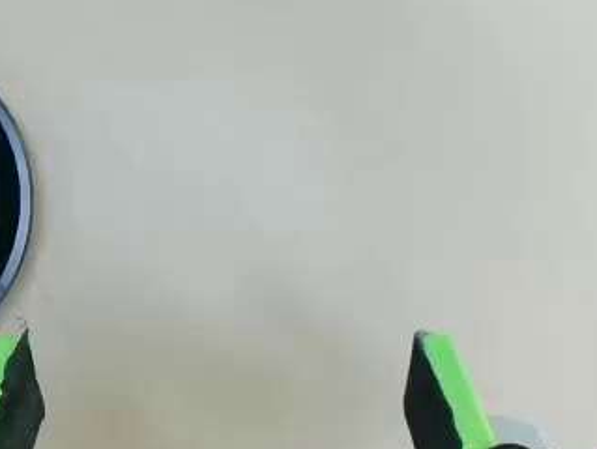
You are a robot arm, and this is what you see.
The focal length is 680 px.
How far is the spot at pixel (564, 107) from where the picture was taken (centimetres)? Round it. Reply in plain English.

Around 30 cm.

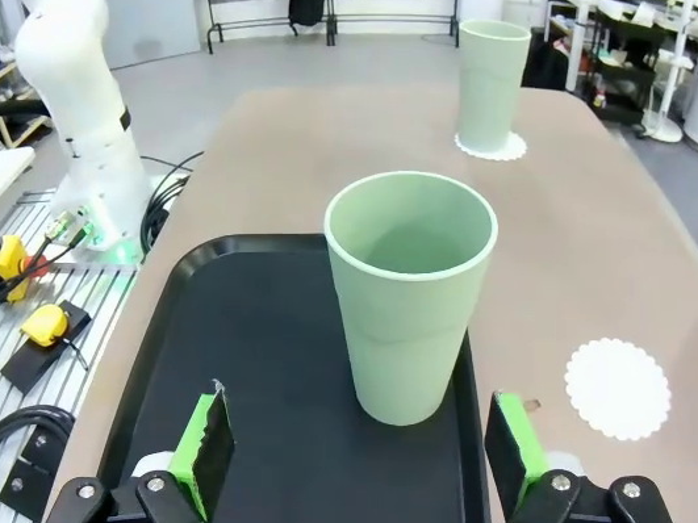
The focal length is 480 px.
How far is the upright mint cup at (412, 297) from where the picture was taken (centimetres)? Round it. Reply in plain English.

Around 21 cm.

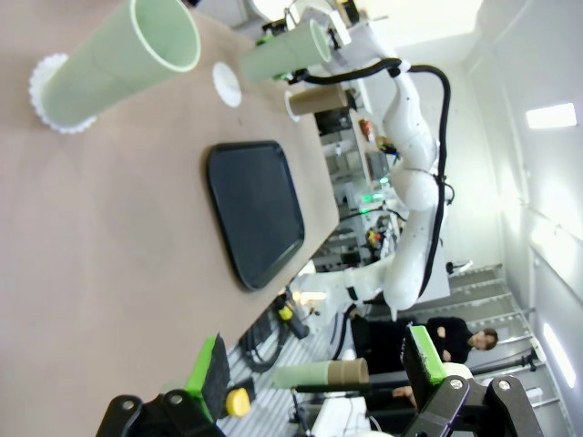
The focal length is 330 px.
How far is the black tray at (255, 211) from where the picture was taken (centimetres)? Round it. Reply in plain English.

Around 63 cm.

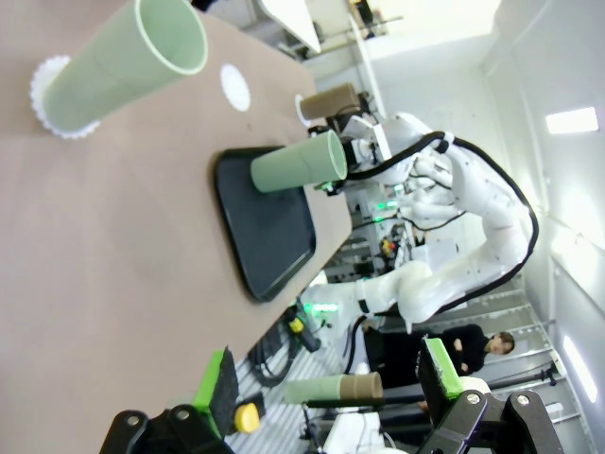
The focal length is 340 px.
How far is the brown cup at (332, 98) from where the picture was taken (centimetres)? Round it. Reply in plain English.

Around 89 cm.

